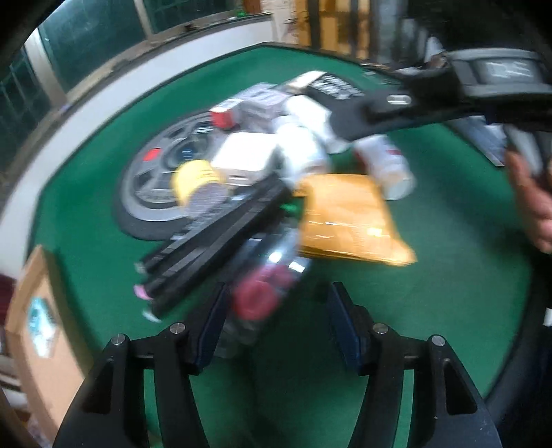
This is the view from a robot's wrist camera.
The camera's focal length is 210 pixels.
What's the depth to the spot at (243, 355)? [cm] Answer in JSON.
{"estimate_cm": 11.9}

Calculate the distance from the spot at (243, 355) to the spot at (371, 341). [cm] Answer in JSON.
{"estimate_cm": 8.5}

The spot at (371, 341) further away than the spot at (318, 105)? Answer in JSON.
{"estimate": false}

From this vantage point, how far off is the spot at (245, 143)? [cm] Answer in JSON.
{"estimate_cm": 17.4}

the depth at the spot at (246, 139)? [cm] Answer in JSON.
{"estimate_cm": 17.6}

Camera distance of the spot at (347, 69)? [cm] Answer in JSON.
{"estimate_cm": 31.3}

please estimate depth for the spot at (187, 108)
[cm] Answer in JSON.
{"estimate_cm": 28.7}

